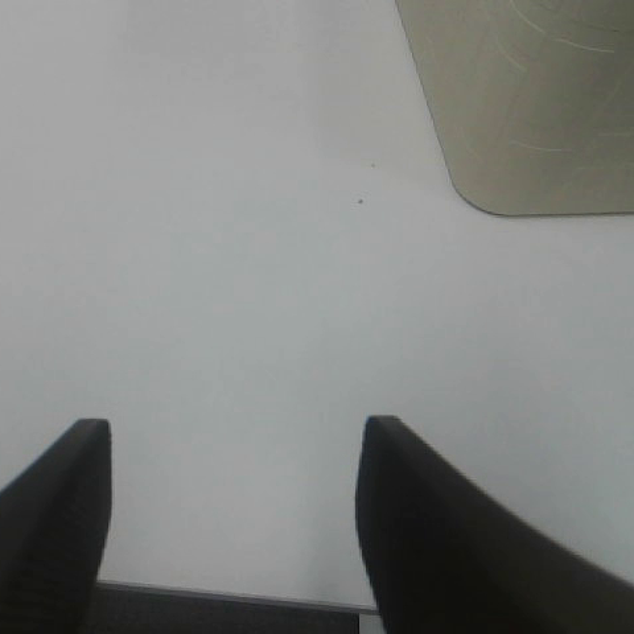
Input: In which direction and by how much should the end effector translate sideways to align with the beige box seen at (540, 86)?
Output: Roughly 15.7 cm to the right.
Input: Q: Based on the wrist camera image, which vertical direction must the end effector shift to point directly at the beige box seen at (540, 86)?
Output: Up.
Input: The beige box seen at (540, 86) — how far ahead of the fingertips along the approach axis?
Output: Looks like 24.1 cm.
